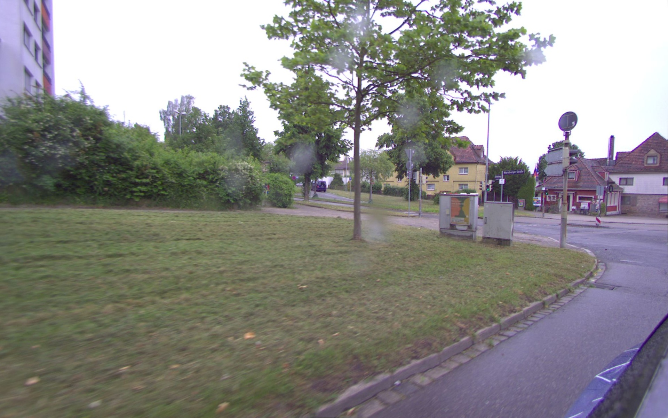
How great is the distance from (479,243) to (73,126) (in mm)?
14108

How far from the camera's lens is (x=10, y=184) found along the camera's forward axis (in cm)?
1137

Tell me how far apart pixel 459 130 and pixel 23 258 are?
8177 millimetres

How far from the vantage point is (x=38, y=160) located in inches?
457

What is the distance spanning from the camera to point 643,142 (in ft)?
163

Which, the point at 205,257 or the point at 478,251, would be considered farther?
the point at 478,251

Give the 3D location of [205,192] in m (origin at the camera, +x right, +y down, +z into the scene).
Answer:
(-5.58, -0.56, 15.47)

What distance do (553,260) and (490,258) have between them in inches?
66.2

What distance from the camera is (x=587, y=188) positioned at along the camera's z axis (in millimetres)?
44630

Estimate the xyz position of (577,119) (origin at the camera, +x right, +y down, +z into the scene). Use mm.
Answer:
(7644, -2530, 10648)

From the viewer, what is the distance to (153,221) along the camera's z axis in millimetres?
8618

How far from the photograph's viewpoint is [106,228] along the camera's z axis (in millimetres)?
7145

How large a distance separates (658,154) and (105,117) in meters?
63.2

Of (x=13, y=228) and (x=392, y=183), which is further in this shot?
(x=392, y=183)

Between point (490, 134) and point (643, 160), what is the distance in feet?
110

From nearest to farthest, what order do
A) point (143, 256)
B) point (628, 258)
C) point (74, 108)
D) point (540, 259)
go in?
point (143, 256), point (540, 259), point (628, 258), point (74, 108)

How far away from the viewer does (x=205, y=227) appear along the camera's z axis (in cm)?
858

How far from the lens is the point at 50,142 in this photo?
11.5 meters

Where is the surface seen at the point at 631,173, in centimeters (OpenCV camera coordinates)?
(4241, -426, 4843)

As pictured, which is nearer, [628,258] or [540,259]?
[540,259]

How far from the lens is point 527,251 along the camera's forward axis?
936cm

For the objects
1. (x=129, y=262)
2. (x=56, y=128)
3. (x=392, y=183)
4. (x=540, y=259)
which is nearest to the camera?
(x=129, y=262)

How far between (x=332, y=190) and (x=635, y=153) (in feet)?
150
